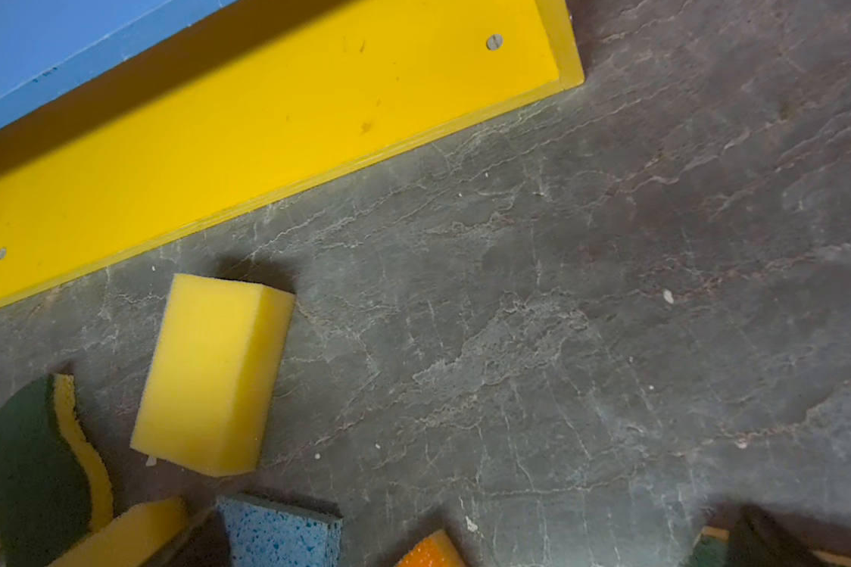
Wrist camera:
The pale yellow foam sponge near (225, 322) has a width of 3 inches.
